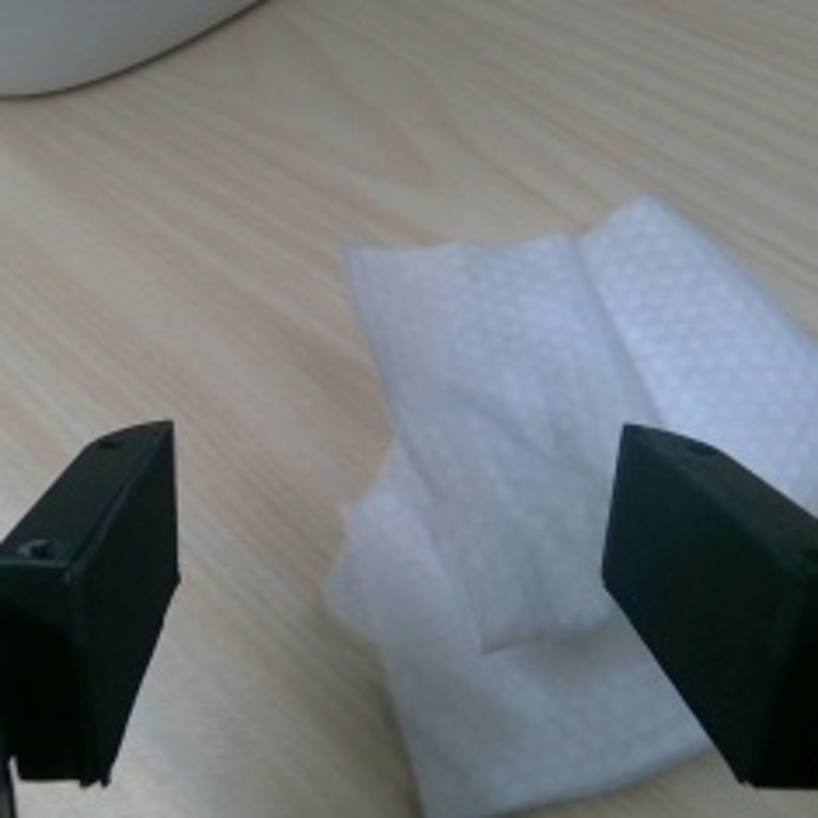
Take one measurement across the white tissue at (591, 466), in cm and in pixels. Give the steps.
True span ≈ 9.4 cm
Edge pixels: (551, 237), (646, 776)
Span in pixels = sqrt((646 - 551)^2 + (776 - 237)^2) = 547 px
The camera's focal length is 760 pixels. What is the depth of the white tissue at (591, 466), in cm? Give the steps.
Depth = focal length * true span / span in pixels = 760 * 9.4 / 547 = 13.1 cm
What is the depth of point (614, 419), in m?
0.127
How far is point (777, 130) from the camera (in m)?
0.178
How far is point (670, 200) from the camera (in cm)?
17.2
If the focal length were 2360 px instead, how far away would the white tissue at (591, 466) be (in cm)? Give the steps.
Depth = focal length * true span / span in pixels = 2360 * 9.4 / 547 = 40.6 cm
